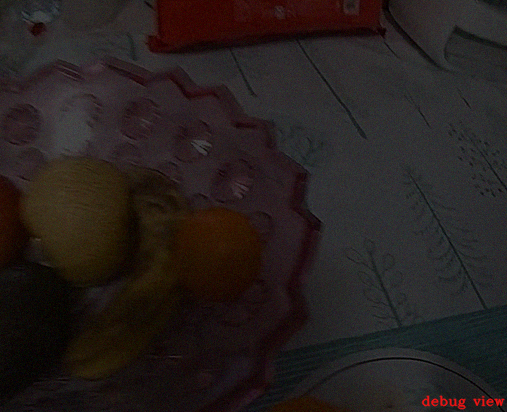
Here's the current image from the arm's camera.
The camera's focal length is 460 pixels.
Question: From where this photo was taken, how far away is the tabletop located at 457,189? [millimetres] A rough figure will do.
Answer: 391 millimetres

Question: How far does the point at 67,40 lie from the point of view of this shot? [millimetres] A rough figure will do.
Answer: 454 millimetres

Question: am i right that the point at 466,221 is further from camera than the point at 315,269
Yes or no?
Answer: yes

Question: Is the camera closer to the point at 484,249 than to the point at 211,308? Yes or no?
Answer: no

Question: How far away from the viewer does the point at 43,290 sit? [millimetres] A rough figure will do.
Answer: 202 millimetres

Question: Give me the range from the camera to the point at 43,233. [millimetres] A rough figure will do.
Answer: 212 millimetres

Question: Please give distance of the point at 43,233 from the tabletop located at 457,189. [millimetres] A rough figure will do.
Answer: 340 millimetres

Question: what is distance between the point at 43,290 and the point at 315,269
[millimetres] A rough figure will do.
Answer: 174 millimetres

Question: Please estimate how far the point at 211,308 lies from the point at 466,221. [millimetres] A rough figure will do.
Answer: 247 millimetres

